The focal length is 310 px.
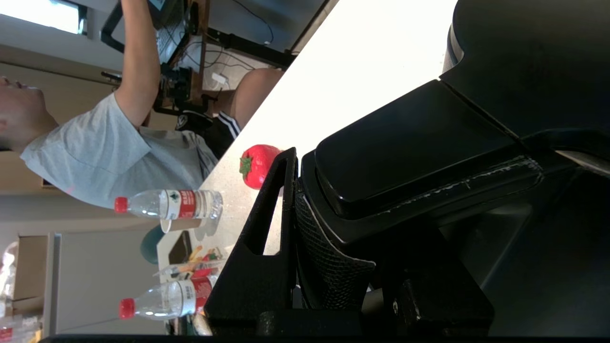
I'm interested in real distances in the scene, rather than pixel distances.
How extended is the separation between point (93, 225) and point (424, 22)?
2342 millimetres

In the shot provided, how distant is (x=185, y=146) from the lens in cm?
108.3

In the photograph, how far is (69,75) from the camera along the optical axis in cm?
186.1

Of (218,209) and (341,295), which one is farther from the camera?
(218,209)

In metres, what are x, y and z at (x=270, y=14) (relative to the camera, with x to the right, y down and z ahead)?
(-0.191, -0.892, 1.696)

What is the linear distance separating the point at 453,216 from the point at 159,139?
1.076 m

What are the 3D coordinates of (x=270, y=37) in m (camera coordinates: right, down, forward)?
(-0.196, -0.795, 1.771)

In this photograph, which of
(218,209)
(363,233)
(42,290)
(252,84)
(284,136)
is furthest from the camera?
(42,290)

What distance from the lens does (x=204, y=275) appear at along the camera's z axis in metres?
0.605

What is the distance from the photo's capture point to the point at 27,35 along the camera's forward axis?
180.4cm

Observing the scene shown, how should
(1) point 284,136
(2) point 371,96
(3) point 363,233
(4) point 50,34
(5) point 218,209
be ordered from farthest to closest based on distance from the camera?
(4) point 50,34
(5) point 218,209
(1) point 284,136
(2) point 371,96
(3) point 363,233

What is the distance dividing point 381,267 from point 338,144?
0.142 ft

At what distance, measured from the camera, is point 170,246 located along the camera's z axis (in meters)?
0.976

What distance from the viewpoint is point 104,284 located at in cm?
177.9

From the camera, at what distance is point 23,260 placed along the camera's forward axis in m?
1.629

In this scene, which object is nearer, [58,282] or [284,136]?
[284,136]

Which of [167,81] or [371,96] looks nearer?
[371,96]

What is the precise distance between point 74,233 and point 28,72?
3.163ft

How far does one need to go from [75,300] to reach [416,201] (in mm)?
2127

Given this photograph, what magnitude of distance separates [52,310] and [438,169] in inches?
83.91

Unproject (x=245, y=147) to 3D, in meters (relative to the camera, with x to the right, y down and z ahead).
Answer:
(-0.120, -0.058, 0.626)

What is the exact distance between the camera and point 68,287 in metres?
1.674

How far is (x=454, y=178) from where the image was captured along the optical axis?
89mm
